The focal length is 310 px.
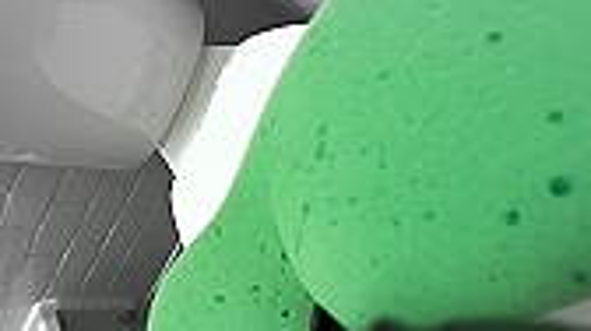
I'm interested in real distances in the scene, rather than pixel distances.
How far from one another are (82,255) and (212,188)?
652mm

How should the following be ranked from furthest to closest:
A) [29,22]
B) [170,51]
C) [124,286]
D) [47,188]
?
[124,286]
[47,188]
[170,51]
[29,22]

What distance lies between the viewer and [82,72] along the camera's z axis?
432 mm

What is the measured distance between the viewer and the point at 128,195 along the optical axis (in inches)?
31.67

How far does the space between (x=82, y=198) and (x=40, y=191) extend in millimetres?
87

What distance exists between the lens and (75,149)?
0.49 m

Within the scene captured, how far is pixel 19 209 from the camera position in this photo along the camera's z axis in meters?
0.66

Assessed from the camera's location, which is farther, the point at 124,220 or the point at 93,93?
the point at 124,220

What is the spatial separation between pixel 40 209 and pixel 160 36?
0.51 meters

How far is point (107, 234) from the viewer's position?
0.82 m

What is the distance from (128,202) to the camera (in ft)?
2.67

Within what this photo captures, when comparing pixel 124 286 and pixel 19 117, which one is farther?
pixel 124 286

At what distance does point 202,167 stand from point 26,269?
0.66 m

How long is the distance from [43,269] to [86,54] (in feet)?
2.07

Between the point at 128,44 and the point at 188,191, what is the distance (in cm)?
23.9

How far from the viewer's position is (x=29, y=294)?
77.5 cm

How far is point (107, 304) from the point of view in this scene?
3.018 ft

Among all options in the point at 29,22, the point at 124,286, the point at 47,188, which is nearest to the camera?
the point at 29,22

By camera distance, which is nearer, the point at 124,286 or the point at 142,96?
the point at 142,96

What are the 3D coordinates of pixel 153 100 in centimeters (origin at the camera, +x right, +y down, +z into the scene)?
(-22.3, -11.3, 50.9)

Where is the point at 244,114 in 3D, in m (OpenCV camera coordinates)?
(-0.053, -0.067, 0.382)

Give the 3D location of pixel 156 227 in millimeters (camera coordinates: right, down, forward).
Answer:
(-389, 176, 915)

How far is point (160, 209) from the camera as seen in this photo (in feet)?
2.92
